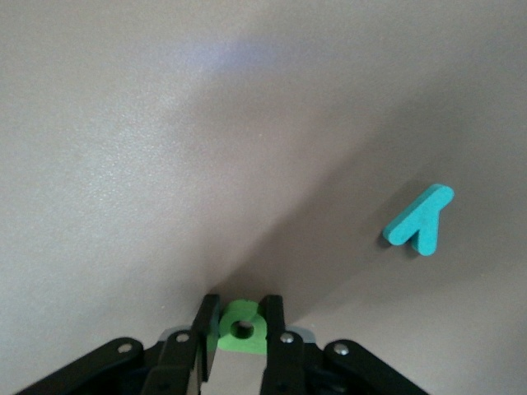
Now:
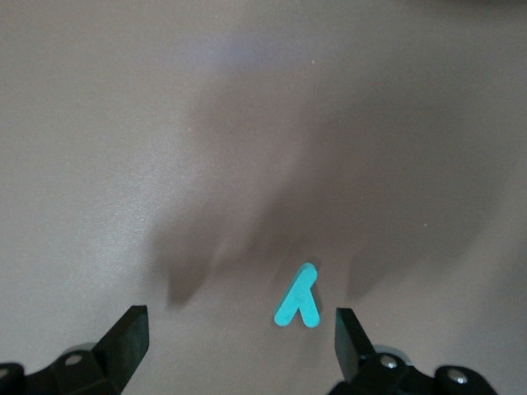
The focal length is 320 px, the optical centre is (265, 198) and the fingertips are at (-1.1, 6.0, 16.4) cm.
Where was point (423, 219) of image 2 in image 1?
out of view
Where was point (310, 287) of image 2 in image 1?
[439, 209]
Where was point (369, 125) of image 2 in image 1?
out of view
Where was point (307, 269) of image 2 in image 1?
[440, 190]
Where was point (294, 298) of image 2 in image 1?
[418, 217]
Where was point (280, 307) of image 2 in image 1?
[397, 225]
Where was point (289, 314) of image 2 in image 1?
[405, 235]
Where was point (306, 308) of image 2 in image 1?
[427, 232]
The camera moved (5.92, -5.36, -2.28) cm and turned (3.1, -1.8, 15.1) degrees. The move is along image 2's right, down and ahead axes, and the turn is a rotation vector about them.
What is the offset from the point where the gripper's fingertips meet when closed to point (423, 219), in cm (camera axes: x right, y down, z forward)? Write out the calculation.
Same point in image 1: out of view, so can't triangulate
Estimated depth ≈ 16.6 cm
Right of the camera = (x - centre x) · depth / focal length = (423 - 265) · 16.6 / 320 = 8.2 cm
Down from the camera = (y - centre y) · depth / focal length = (219 - 198) · 16.6 / 320 = 1.1 cm
From the fingertips = (right, down, depth) - fingertips = (8.2, 1.1, 16.6) - (-1.1, 6.0, 16.4) = (9.3, -4.9, 0.2) cm
Between the fingers? no
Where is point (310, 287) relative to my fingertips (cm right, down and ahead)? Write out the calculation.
Same point in image 1: (439, 209)
Lens distortion: small
With the camera's turn undone = (439, 209) rotated by (-3.1, 1.8, -15.1) degrees = (451, 179)
Shift in x = 451 - 310 = 141 px
Pixels from centre = 451 - 265 = 186 px
Depth = (focal length · move right - pixels from centre · move ahead) / shift = (320 · 5.92 - 186 · (-2.28)) / 141 = (1894.4 - (-424.08)) / 141 = 2318.48 / 141 = 16.4 cm
Right of the camera = (x - centre x) · depth / focal length = (310 - 265) · 16.4 / 320 = 2.3 cm
Down from the camera = (y - centre y) · depth / focal length = (287 - 198) · 16.4 / 320 = 4.6 cm
From the fingertips = (right, down, depth) - fingertips = (2.3, 4.6, 16.4) - (-1.1, 6.0, 16.4) = (3.4, -1.4, 0.0) cm
Between the fingers? maybe
